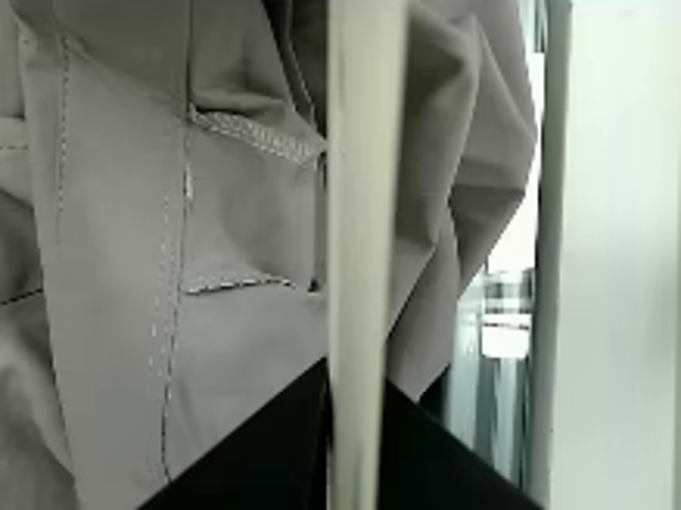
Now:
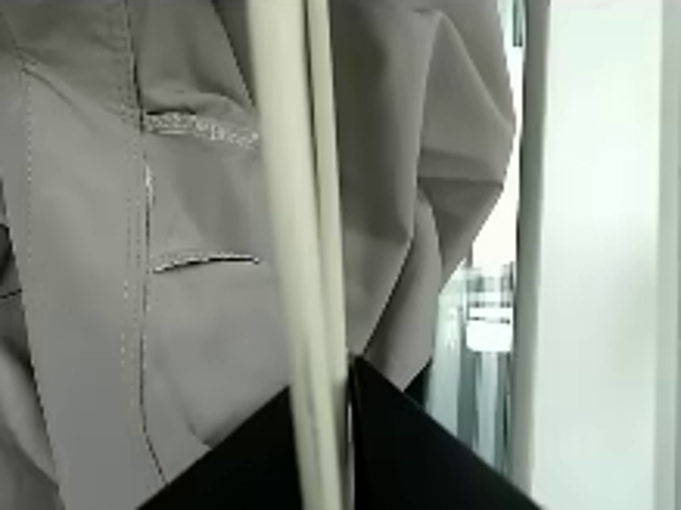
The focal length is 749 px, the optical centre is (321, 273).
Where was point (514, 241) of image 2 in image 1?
[533, 249]
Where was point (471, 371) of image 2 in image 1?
[489, 377]
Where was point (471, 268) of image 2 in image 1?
[489, 275]
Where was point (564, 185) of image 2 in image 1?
[585, 191]
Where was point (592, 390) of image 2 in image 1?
[611, 397]
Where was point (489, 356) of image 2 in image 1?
[508, 362]
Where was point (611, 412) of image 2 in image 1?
[630, 420]
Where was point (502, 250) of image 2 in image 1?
[522, 256]
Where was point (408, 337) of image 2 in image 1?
[427, 342]
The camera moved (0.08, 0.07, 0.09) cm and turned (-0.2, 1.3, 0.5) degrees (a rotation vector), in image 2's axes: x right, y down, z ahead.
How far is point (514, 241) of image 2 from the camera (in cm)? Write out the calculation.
In image 1: (533, 249)
Lens distortion: small
Without the rotation = (533, 249) rotated by (0.2, -1.3, -0.5) degrees = (515, 245)
Shift in y = 245 - 241 = 4 px, too small to triangulate
Depth by eye ≈ 30.2 cm
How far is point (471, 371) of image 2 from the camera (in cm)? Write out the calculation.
In image 1: (489, 377)
Lens distortion: small
Without the rotation = (489, 377) rotated by (0.2, -1.3, -0.5) degrees = (472, 372)
Shift in x = 472 - 471 = 1 px, too small to triangulate
Depth by eye ≈ 29.2 cm
